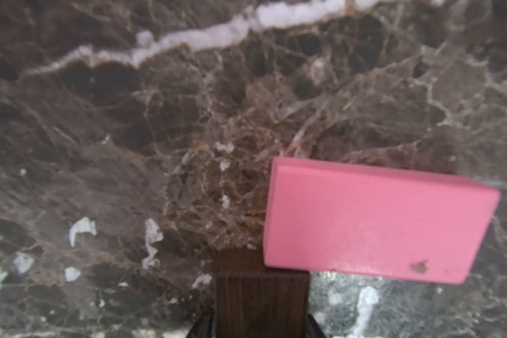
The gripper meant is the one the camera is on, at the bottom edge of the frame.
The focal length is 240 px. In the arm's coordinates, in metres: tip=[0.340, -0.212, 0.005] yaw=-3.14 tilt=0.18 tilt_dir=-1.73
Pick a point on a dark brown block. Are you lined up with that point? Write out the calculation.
Dark brown block: at (260, 295)
Where the gripper would land: (254, 326)
Error right in the picture: about 0.001 m
Error up in the picture: about 0.026 m
Picture right, in the arm's axes = (cos(yaw), sin(yaw)) = (cos(-3.14), sin(-3.14)) = (-1.000, -0.002)
Picture up, in the arm's axes = (-sin(yaw), cos(yaw)) = (0.002, -1.000)
Move = error right * picture right + error up * picture up = 0.001 * (-1.000, -0.002) + 0.026 * (0.002, -1.000) = (-0.001, -0.026) m
Goal = tip + move = (0.340, -0.212) + (-0.001, -0.026) = (0.339, -0.238) m
Length of the move = sqrt((-0.001)^2 + (-0.026)^2) = 0.026 m
Lined up (within 0.02 m)? 0.026 >= 0.02, so no
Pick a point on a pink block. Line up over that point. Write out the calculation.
Pink block: at (358, 219)
Where the gripper would land: (254, 326)
Error right in the picture: about 0.027 m
Error up in the picture: about 0.049 m
Picture right, in the arm's axes = (cos(yaw), sin(yaw)) = (cos(-3.14), sin(-3.14)) = (-1.000, -0.002)
Picture up, in the arm's axes = (-sin(yaw), cos(yaw)) = (0.002, -1.000)
Move = error right * picture right + error up * picture up = 0.027 * (-1.000, -0.002) + 0.049 * (0.002, -1.000) = (-0.027, -0.049) m
Goal = tip + move = (0.340, -0.212) + (-0.027, -0.049) = (0.313, -0.261) m
Length of the move = sqrt((-0.027)^2 + (-0.049)^2) = 0.056 m
Lined up to begin with (within 0.02 m)? 0.056 >= 0.02, so no
